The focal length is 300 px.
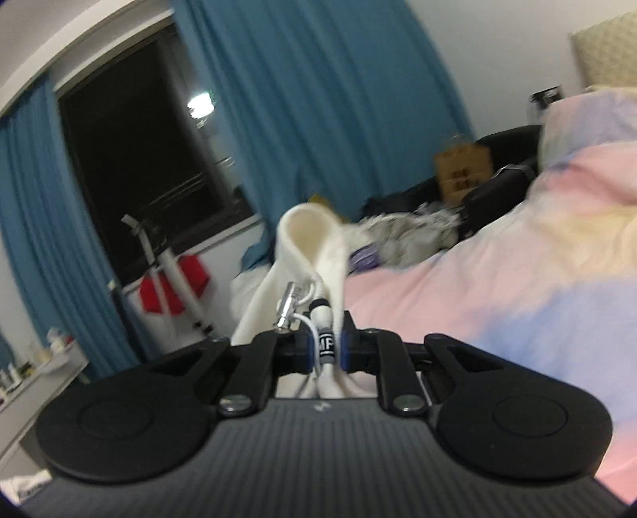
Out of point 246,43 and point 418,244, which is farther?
point 246,43

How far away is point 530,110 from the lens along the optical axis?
115.7 cm

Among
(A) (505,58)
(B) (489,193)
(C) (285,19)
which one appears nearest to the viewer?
(B) (489,193)

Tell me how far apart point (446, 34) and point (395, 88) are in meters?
0.531

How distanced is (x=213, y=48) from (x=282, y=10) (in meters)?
0.485

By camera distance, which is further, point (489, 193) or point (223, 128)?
point (223, 128)

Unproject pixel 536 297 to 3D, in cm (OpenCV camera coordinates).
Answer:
(30.1, 6.6, 34.2)

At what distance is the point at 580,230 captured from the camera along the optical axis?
0.394 metres

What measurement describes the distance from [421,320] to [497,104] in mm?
1608

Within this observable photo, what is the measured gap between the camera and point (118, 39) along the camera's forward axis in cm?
128.8

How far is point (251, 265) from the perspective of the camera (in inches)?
55.20

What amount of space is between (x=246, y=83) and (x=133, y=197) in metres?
1.034

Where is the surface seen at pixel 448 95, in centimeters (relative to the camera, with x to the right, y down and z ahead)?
(79.4, -101.2, 160.8)

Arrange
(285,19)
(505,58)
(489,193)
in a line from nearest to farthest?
(489,193), (505,58), (285,19)

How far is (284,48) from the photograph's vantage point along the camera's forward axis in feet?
4.594

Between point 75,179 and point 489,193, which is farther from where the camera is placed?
point 75,179

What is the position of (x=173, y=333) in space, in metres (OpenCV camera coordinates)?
(-0.938, 0.505, 1.607)

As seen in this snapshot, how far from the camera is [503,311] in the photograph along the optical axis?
13.84 inches

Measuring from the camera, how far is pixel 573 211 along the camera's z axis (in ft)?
1.477

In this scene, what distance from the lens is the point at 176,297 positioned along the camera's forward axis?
136.3 centimetres

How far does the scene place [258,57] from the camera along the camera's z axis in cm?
138.7

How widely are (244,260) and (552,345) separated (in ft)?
4.478

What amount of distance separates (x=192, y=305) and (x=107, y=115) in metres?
1.502
